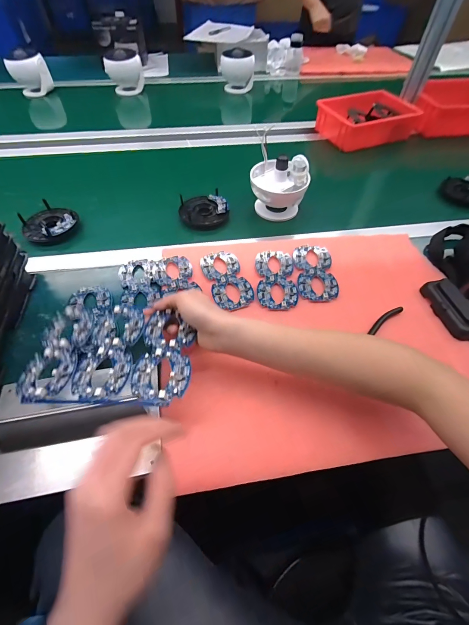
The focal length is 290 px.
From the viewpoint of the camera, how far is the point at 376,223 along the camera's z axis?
121.6 centimetres

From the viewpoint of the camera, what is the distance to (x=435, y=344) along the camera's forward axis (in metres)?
0.447

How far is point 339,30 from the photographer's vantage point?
129.6 centimetres

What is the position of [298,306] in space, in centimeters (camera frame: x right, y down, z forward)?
(10.5, -0.9, 47.8)

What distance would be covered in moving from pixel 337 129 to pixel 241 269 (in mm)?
585

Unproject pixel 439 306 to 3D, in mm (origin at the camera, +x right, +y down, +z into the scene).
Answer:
(321, -9, 462)

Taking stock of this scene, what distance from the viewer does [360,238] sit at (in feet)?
1.850

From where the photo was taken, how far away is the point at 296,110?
1543mm

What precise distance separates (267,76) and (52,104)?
0.840 metres

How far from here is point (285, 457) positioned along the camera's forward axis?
0.356m

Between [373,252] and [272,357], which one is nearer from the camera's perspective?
[272,357]

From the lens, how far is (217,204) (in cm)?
61.7

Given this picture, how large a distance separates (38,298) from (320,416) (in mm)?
491

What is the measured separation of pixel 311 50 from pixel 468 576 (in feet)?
6.135

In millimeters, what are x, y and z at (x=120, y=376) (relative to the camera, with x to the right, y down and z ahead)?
(-131, 74, 339)

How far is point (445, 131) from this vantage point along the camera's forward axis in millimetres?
901

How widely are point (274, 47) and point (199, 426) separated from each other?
60.04 inches

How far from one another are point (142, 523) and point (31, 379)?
240mm

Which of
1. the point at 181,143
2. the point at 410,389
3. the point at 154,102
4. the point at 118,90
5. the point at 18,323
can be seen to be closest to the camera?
the point at 410,389

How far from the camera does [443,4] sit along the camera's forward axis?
2.363ft

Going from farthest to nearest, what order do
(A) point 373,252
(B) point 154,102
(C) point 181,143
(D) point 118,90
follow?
(B) point 154,102 > (D) point 118,90 > (C) point 181,143 > (A) point 373,252

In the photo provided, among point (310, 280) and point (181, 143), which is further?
point (181, 143)

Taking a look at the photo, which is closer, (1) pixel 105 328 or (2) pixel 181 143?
(1) pixel 105 328
